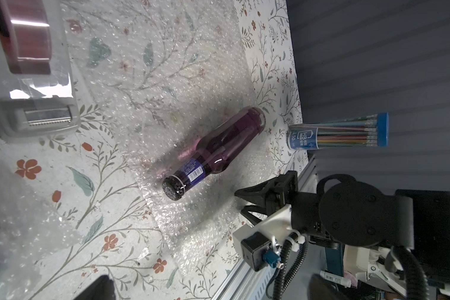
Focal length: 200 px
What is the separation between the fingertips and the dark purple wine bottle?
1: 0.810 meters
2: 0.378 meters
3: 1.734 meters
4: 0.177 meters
4

